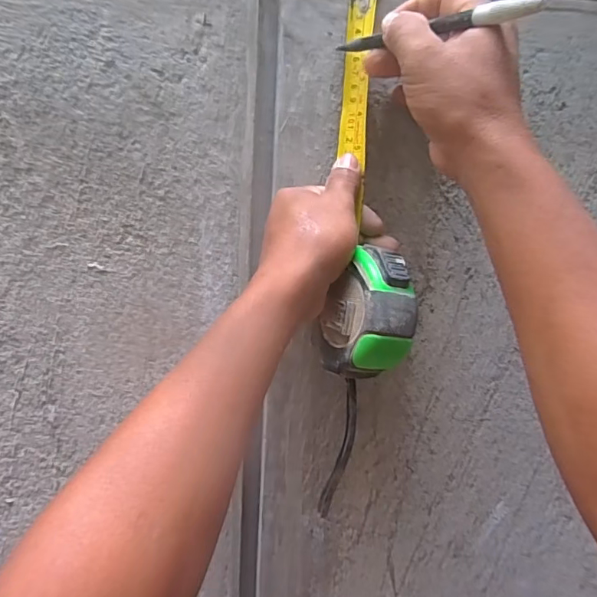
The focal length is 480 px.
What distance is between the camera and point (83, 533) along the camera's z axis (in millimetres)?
188

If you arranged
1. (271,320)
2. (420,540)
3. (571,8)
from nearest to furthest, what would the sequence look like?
(271,320) < (571,8) < (420,540)

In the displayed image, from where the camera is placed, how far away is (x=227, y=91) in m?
0.359

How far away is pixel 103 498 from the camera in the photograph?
20.0cm

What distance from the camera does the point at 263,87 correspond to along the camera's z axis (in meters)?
0.376

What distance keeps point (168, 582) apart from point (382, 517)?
28.8 centimetres

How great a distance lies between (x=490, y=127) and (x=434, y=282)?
164 mm

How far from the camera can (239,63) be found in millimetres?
356

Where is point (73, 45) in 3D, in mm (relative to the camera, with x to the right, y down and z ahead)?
(-164, -184, 340)

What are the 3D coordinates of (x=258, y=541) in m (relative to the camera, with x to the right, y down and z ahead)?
(-0.036, 0.219, 0.435)

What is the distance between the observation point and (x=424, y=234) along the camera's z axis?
402 millimetres

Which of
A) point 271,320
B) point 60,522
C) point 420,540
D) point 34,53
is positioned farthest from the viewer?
point 420,540

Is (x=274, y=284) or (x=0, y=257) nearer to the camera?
(x=274, y=284)

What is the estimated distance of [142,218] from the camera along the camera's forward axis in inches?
14.50

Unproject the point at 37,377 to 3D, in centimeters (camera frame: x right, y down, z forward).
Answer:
(-20.9, 6.3, 37.7)

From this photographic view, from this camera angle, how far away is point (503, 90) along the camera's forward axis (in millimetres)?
270

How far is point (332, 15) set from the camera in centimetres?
35.9

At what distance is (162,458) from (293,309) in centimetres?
11.2

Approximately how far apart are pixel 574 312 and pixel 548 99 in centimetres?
23.8

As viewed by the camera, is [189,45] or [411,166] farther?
[411,166]

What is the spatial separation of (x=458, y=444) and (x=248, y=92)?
1.152 feet

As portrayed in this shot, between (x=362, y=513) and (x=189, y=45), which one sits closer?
(x=189, y=45)

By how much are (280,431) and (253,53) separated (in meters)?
0.304
